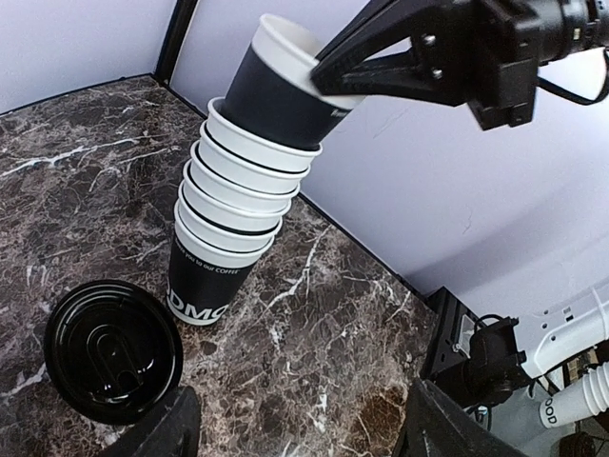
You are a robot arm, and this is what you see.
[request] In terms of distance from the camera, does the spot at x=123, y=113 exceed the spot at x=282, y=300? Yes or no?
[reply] Yes.
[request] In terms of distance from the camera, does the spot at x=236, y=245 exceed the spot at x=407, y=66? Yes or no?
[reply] Yes.
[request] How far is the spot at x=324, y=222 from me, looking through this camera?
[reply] About 514 millimeters.
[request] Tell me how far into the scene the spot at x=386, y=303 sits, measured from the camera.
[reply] About 462 millimeters.
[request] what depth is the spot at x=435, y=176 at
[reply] About 480 millimeters.
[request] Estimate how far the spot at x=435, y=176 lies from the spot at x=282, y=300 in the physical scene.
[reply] About 306 millimeters.
